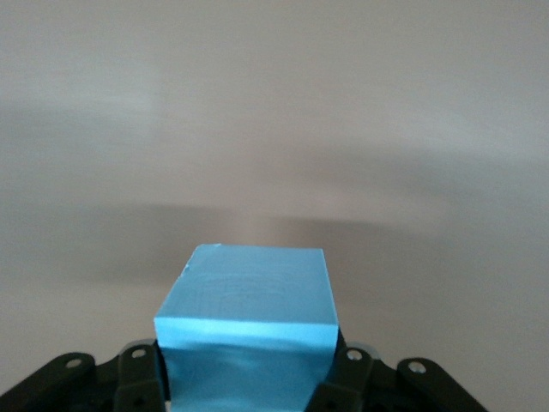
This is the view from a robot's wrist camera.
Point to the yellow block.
not in the image
Point to the blue block, then give the depth in inches.
column 245, row 330, 4.2 in
What's the camera depth reading for point column 266, row 360, in inches?
4.3
